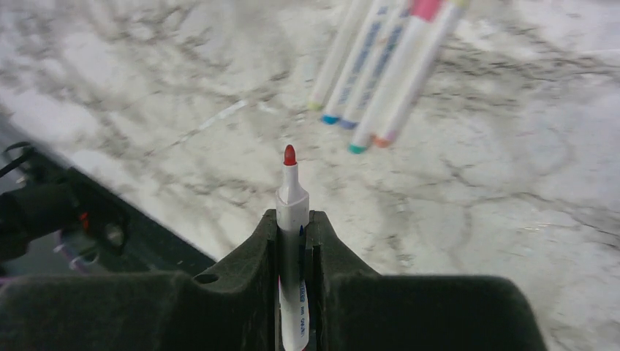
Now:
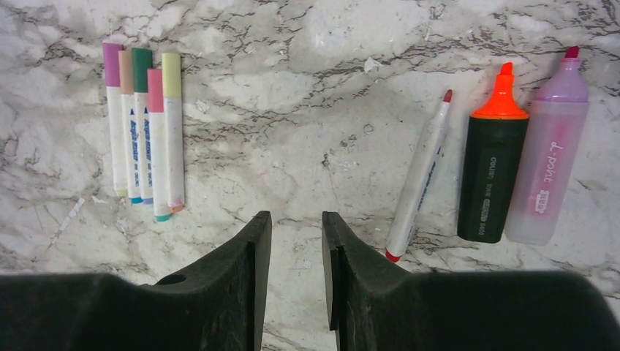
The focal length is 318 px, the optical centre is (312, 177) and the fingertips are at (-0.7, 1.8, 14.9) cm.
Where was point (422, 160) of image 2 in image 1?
out of view
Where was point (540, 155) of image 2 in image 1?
out of view
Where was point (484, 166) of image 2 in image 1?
out of view
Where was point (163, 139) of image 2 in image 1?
[415, 56]
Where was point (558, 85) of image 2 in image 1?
out of view
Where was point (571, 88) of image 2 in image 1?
out of view
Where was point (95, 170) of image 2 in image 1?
[278, 72]
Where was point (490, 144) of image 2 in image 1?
out of view
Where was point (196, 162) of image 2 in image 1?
[434, 96]
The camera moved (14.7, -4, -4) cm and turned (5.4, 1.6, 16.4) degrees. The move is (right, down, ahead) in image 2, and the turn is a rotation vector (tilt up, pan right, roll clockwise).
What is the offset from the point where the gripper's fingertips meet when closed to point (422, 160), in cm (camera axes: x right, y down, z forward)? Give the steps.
In image 1: out of view, so can't triangulate
Estimated depth ≈ 18.6 cm
Right of the camera = (x - centre x) · depth / focal length = (422 - 312) · 18.6 / 318 = 6.4 cm
Down from the camera = (y - centre y) · depth / focal length = (160 - 177) · 18.6 / 318 = -1.0 cm
Offset = (right, down, depth) - fingertips = (6.4, -1.0, 18.6) - (-0.7, 1.8, 14.9) = (7.1, -2.8, 3.7) cm
Is that point where the fingertips would close? no
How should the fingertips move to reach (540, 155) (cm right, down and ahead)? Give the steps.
In image 1: out of view, so can't triangulate
Estimated depth ≈ 16.0 cm
Right of the camera = (x - centre x) · depth / focal length = (540 - 312) · 16.0 / 318 = 11.5 cm
Down from the camera = (y - centre y) · depth / focal length = (155 - 177) · 16.0 / 318 = -1.1 cm
Offset = (right, down, depth) - fingertips = (11.5, -1.1, 16.0) - (-0.7, 1.8, 14.9) = (12.2, -2.9, 1.1) cm
Is that point where the fingertips would close? no
